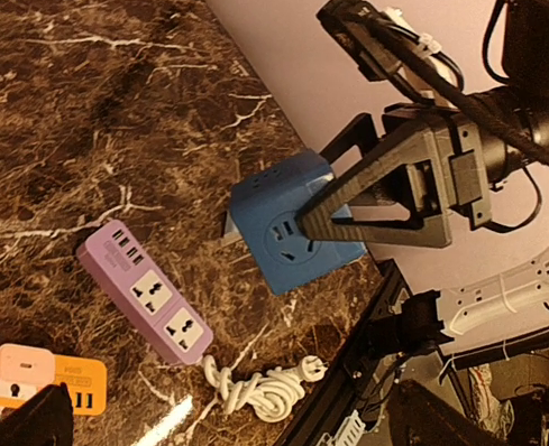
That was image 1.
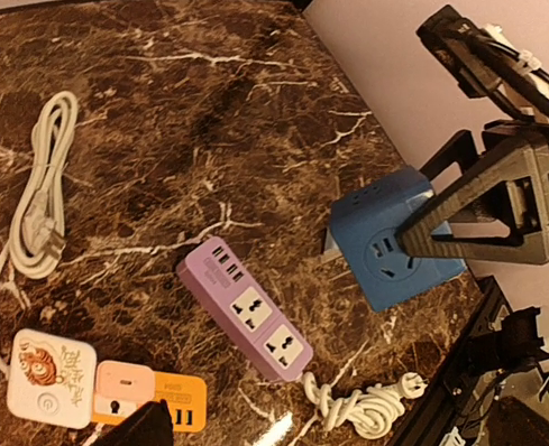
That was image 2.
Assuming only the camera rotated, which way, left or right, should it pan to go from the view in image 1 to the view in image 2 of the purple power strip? left
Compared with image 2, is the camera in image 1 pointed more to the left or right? right
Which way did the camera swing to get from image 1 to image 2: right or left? left
